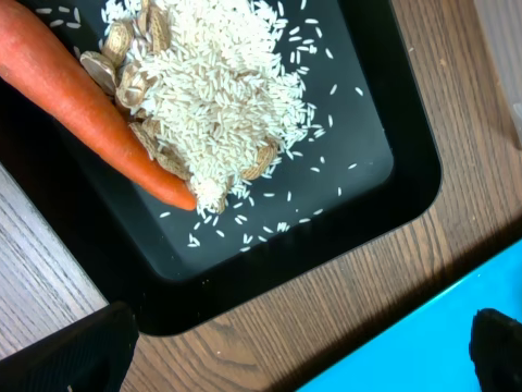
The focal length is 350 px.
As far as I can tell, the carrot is 15 cm from the camera.
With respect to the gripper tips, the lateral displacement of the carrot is 13 cm left.
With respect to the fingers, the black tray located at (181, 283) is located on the left.
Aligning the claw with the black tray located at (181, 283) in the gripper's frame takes 8 cm left and 7 cm down.
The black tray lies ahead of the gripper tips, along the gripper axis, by 10 cm.
